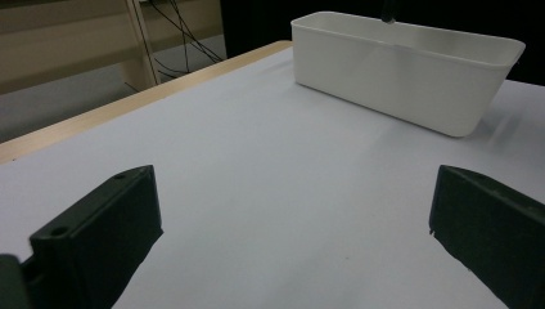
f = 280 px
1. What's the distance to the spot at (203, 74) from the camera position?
54.2 cm
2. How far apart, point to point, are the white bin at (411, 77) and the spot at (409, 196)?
14.6 cm
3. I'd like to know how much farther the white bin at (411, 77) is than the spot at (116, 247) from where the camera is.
26.0 cm
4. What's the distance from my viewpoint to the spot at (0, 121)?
163.6 cm
